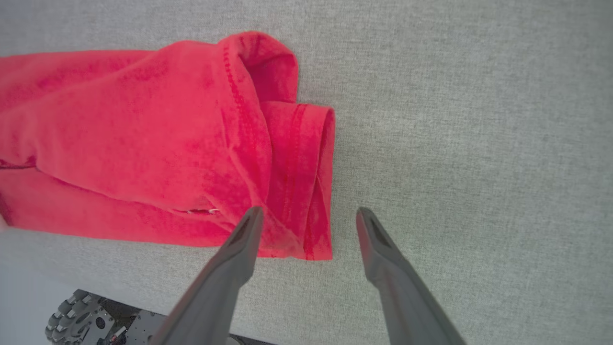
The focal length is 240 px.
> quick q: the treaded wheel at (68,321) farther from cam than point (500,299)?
Yes
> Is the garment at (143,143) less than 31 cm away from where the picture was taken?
Yes
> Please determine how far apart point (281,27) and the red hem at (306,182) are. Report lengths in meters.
0.100 m
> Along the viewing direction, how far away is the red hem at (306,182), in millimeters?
128 mm
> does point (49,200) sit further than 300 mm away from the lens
No
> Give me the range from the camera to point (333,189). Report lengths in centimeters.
14.8 cm
